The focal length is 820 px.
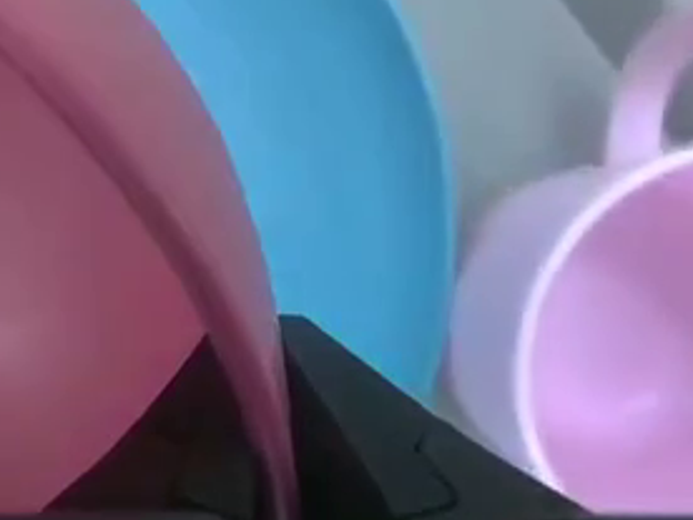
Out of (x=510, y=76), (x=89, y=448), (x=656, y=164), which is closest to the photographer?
(x=89, y=448)

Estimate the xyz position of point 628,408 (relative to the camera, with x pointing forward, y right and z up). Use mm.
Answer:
(260, 80, -42)

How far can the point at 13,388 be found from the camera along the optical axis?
133mm

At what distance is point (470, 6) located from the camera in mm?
248

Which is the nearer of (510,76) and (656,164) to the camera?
(656,164)

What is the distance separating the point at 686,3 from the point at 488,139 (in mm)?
67

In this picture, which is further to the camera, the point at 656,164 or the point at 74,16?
the point at 656,164

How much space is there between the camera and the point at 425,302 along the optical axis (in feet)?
0.735

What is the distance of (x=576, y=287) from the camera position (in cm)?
25.4

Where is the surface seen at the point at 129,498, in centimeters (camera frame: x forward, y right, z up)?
(5.9, -1.6, -1.8)

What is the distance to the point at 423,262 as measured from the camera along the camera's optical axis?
0.741ft

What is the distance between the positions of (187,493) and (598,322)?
213mm

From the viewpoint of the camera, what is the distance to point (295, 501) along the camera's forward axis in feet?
0.256

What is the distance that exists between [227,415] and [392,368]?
15.2cm

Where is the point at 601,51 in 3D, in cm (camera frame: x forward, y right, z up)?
(25.2, 7.2, 6.1)

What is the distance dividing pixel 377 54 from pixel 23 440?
0.145 m

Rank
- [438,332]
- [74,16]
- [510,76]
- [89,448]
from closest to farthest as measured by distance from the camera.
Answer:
[74,16], [89,448], [438,332], [510,76]

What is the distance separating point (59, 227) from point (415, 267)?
4.77 inches

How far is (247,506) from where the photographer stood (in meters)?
0.062

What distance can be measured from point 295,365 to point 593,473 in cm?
18.8

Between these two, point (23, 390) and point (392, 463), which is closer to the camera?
point (392, 463)

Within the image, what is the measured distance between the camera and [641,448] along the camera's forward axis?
10.17 inches

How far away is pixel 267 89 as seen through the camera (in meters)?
0.234
